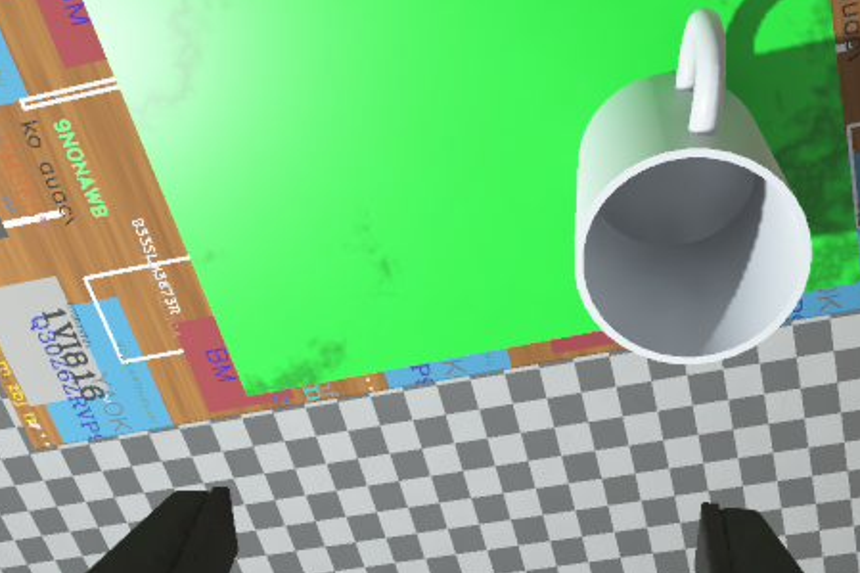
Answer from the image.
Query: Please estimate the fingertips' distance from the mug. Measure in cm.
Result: 33.2
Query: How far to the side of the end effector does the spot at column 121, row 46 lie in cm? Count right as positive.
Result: -17.9
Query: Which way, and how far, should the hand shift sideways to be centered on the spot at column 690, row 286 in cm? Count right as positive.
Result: 7.1
